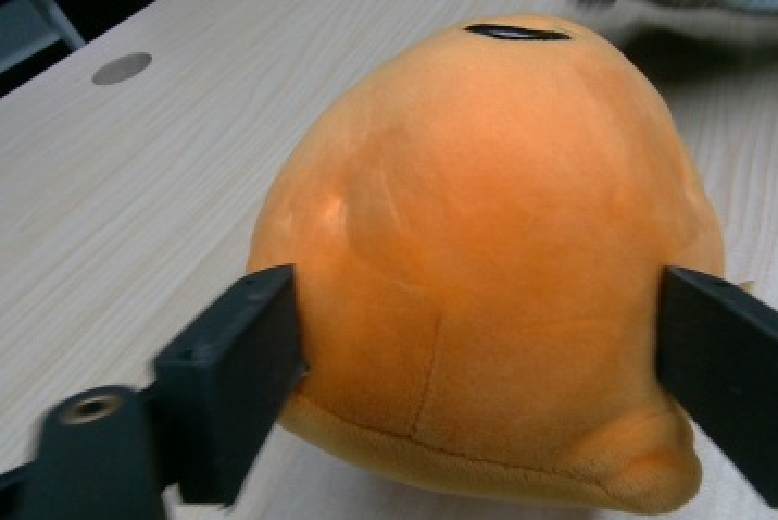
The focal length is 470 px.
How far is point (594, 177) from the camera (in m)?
0.085
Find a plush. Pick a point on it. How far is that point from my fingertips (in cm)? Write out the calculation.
Where the fingertips would meet: at (477, 288), depth ~ 11.2 cm
Plush: at (487, 205), depth ~ 8.2 cm
Forward = object depth - fingertip depth = 8.2 - 11.2 = -3.0 cm
Right of the fingertips ~ -0.1 cm
Down from the fingertips ~ -1.6 cm
Total distance = sqrt(forward**2 + right**2 + down**2) = sqrt((-3.0)**2 + (-0.1)**2 + (-1.6)**2) = 3.4 cm
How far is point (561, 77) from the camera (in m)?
0.091
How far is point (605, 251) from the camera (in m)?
0.085
